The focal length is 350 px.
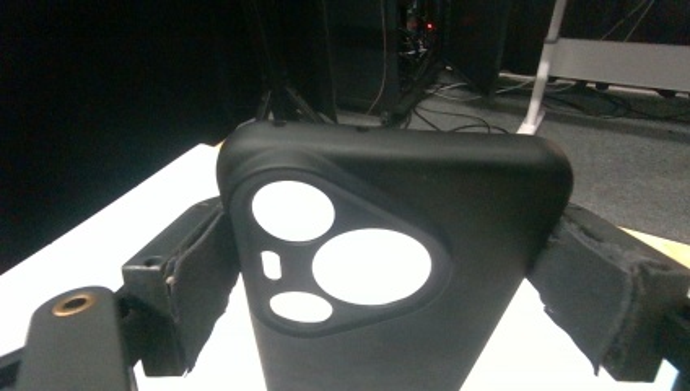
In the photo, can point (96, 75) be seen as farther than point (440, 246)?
Yes

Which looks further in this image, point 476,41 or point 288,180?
point 476,41

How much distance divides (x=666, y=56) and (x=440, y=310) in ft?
5.322

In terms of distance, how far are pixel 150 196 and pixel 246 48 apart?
1.165 meters

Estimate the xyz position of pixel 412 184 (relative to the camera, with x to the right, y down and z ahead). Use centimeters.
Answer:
(1.4, -0.2, 7.3)

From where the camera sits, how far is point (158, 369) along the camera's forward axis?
2.86 inches

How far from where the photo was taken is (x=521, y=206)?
0.076 metres

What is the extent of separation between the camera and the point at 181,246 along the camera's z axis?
0.070 metres

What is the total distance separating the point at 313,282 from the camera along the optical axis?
0.288 ft

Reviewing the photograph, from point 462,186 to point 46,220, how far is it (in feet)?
4.137

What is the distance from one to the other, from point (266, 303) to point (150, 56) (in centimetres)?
132.2

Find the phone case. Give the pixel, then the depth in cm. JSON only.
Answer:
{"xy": [391, 269], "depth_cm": 8.4}

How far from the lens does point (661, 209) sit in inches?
46.49

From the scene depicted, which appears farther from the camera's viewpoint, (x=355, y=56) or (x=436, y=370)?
(x=355, y=56)

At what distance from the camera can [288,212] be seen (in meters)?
0.077

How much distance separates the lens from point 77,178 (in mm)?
1036

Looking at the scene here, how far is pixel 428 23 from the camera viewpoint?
1852mm

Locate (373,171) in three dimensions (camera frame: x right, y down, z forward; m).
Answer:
(0.006, -0.005, 0.072)
